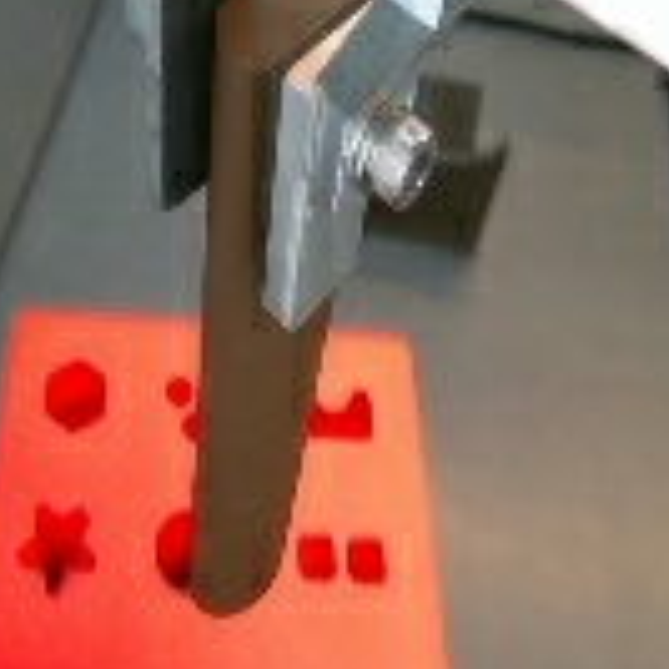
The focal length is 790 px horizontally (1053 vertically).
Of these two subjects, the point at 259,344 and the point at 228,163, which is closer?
the point at 228,163

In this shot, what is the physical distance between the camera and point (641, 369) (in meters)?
0.562

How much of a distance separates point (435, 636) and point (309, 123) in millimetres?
304

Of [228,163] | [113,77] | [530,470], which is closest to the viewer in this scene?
[228,163]

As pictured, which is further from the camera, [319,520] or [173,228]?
[173,228]

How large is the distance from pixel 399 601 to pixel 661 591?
0.176 m

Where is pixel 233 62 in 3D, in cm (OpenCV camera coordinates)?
(-1.6, -3.2, 12.5)

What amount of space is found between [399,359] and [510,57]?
340 mm

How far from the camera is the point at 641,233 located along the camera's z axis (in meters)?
0.632

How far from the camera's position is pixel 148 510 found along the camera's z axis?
15.29 inches

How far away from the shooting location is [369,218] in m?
0.581

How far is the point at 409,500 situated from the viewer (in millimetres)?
419

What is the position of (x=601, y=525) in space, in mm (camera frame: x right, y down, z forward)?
(155, 85, 493)

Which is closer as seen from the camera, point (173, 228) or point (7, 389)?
point (7, 389)

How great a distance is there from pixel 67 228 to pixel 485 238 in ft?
0.991

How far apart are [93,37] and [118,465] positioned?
0.364 meters

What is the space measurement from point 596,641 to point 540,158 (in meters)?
0.307

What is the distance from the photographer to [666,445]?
53.3 cm

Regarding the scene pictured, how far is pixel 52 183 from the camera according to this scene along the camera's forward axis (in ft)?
1.838

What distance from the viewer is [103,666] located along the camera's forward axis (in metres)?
0.345

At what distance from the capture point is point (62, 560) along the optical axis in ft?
1.280

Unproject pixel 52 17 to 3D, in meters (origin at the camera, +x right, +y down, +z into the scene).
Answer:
(-0.226, -0.193, 0.613)

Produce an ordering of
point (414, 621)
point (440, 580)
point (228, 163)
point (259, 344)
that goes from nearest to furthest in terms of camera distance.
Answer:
point (228, 163), point (259, 344), point (414, 621), point (440, 580)
